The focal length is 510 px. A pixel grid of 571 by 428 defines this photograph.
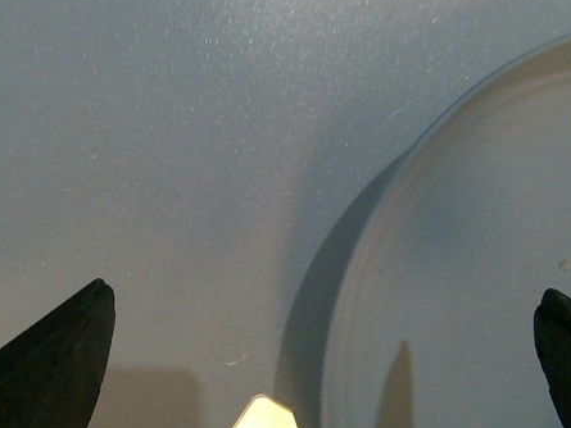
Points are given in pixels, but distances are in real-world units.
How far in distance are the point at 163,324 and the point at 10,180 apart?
5.8 centimetres

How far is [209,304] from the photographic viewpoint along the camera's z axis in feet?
0.479

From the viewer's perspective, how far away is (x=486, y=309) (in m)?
0.154

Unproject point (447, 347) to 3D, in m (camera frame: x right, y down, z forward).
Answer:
(0.048, 0.039, 0.153)

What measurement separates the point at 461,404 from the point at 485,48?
107 millimetres

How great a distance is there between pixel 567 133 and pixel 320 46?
81 millimetres

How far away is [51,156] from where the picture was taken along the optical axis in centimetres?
13.9

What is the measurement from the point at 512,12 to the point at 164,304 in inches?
5.37

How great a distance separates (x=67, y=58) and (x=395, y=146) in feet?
0.317

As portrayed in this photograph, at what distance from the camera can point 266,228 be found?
14.7 cm

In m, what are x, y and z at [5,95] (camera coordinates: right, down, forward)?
(-0.077, -0.032, 0.137)

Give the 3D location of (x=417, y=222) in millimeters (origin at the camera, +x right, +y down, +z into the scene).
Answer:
(38, 2, 150)

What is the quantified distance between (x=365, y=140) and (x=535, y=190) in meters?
0.055

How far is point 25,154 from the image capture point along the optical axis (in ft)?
0.452

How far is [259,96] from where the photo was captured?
146mm

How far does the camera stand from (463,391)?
15.4 centimetres

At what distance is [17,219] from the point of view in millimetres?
138

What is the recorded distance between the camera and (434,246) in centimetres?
15.1
